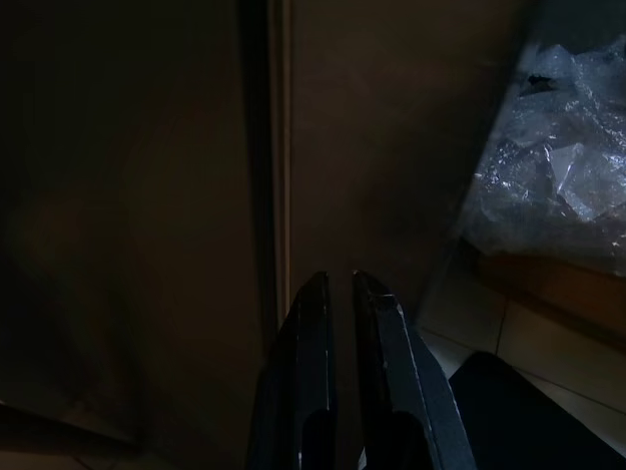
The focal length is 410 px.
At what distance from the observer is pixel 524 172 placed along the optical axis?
66.8 cm

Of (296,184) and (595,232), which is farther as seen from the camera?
(595,232)

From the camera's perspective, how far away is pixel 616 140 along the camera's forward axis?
65.5cm

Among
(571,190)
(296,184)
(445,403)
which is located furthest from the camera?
(571,190)

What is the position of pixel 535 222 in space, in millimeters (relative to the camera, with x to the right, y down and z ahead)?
(374, -20, 666)

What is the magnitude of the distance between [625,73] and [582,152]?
0.169 metres

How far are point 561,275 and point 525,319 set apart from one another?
0.572 feet

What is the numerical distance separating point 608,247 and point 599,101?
253mm

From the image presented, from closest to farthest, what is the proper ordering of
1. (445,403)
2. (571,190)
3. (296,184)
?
(445,403), (296,184), (571,190)

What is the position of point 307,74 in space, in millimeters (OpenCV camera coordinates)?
(-1, -41, 104)

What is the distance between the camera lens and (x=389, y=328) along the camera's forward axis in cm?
8.0

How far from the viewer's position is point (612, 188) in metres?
0.620

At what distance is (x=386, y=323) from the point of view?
0.081 meters

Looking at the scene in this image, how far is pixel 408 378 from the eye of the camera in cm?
7.0

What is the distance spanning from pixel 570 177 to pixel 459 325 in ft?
1.290

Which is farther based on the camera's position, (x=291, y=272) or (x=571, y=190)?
(x=571, y=190)

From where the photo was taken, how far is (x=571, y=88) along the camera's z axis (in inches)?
28.07

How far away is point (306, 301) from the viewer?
0.283ft

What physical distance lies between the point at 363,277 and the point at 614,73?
841 mm

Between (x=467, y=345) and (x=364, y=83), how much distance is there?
0.863 meters

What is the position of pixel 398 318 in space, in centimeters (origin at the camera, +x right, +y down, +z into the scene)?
(1.8, 1.7, 8.3)

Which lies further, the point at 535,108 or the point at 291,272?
the point at 535,108

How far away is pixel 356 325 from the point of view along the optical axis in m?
0.089
